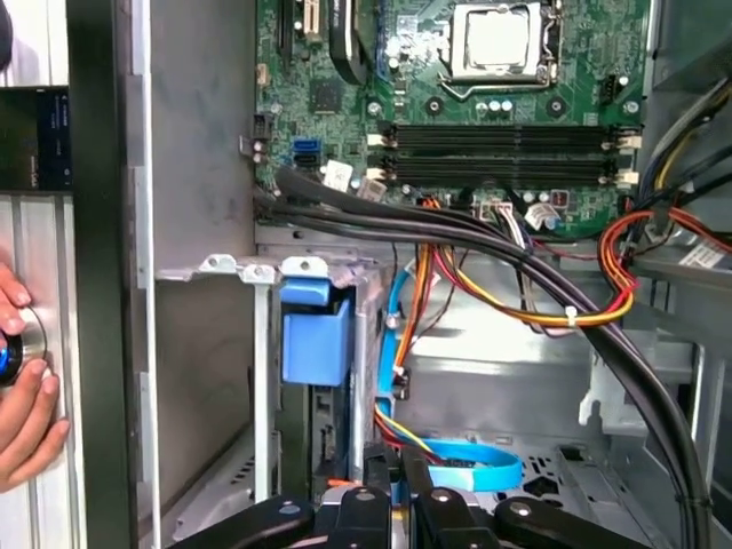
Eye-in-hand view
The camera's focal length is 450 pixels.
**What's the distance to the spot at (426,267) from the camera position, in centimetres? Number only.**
24.8

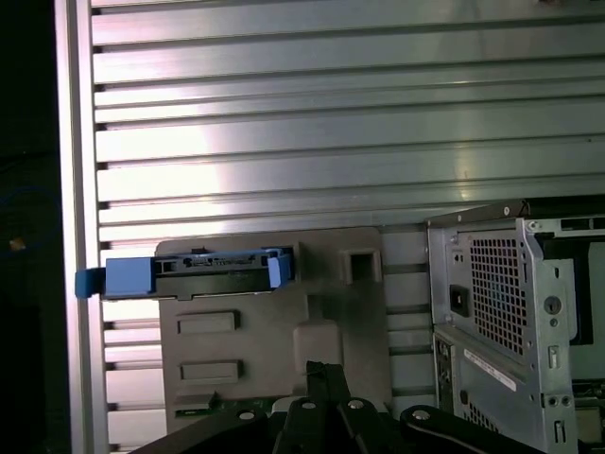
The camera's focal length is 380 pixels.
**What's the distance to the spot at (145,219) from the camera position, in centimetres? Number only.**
37.1

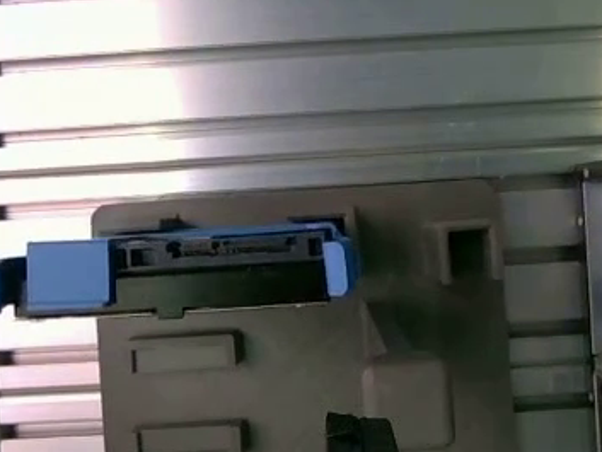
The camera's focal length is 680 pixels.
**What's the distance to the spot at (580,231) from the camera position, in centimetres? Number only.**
36.2

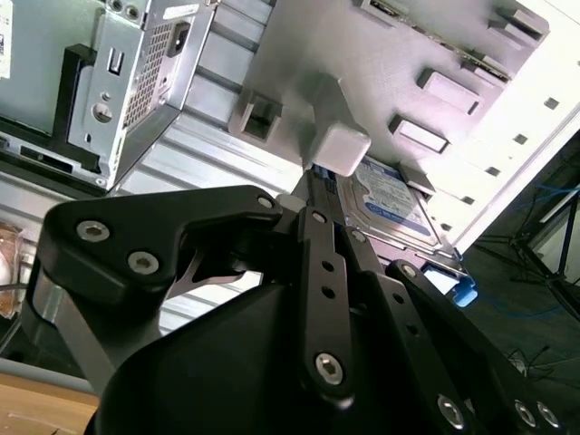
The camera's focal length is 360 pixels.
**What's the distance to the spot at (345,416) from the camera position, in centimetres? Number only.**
6.2

